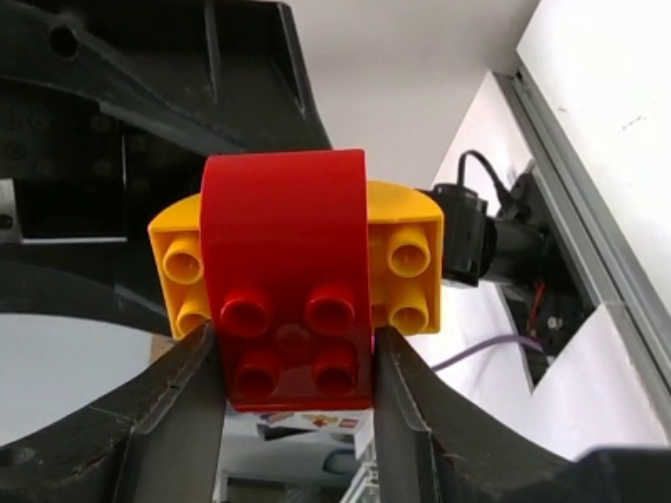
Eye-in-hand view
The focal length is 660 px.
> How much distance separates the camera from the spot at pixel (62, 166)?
21.1 centimetres
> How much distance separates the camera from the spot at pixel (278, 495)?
311.4 centimetres
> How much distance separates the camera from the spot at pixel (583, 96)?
63.3 centimetres
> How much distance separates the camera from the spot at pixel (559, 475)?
3.8 centimetres
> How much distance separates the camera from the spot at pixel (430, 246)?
14.0 centimetres
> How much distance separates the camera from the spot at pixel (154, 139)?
21.1 centimetres
